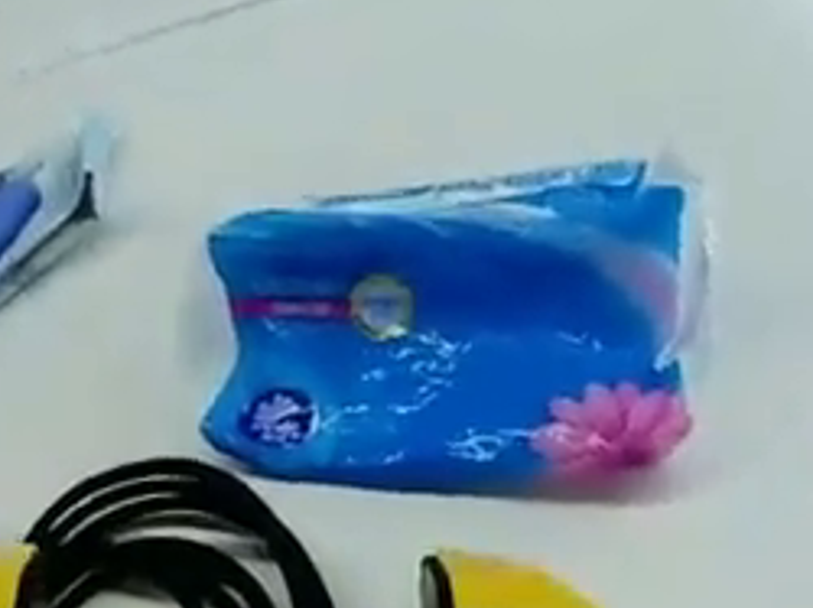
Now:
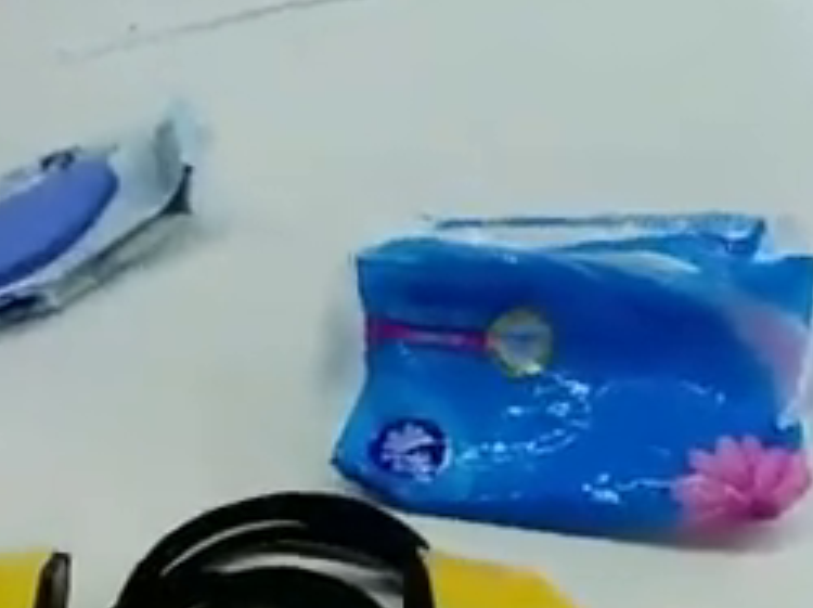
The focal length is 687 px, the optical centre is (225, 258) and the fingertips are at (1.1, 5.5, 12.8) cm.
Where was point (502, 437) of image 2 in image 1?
[366, 399]
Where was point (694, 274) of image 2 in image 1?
[553, 220]
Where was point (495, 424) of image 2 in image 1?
[359, 387]
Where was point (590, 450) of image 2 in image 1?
[453, 406]
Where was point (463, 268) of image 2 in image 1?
[315, 236]
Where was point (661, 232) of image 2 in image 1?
[539, 187]
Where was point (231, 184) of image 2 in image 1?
[147, 187]
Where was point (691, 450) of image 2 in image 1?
[554, 398]
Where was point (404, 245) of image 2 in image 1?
[254, 219]
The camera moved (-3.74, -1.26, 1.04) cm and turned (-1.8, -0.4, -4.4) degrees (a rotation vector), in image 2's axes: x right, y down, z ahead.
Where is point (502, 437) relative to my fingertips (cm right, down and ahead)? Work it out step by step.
Match in image 1: (366, 399)
Lens distortion: too large to triangulate
Depth by eye ≈ 16.7 cm
Right of the camera ≈ 7.3 cm
Down from the camera ≈ 4.7 cm
Offset = (right, down, depth) - fingertips = (7.3, 4.7, 16.7) - (1.1, 5.5, 12.8) = (6.2, -0.8, 3.9) cm
Between the fingers? no
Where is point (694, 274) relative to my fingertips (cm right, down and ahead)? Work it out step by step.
Match in image 1: (553, 220)
Lens distortion: too large to triangulate
Depth by eye ≈ 14.9 cm
Right of the camera ≈ 12.2 cm
Down from the camera ≈ 0.4 cm
Offset = (right, down, depth) - fingertips = (12.2, 0.4, 14.9) - (1.1, 5.5, 12.8) = (11.1, -5.1, 2.1) cm
Between the fingers? no
